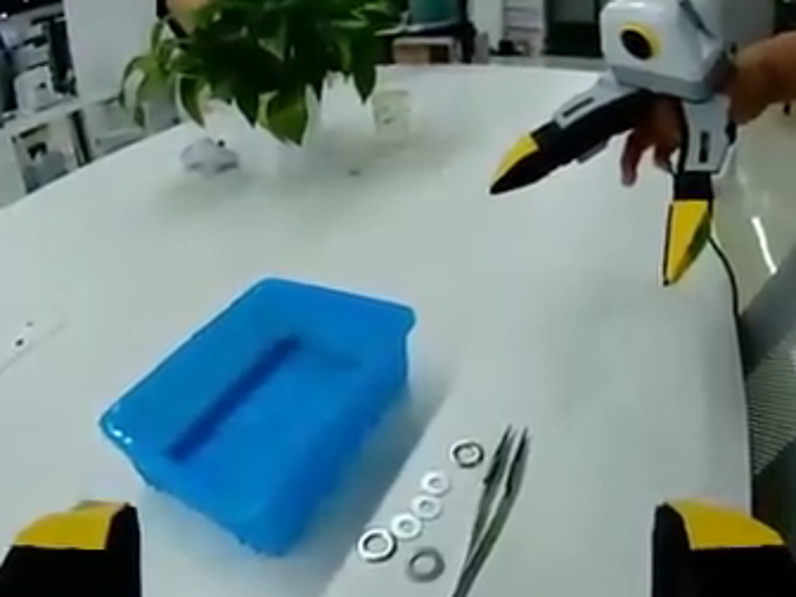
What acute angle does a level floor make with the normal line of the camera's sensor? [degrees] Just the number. 34
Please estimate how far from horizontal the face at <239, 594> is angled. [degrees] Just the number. 0
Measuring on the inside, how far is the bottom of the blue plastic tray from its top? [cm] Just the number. 4.9
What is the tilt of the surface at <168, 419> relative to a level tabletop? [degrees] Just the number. 83
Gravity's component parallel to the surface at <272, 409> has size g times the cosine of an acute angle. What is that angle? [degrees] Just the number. 89
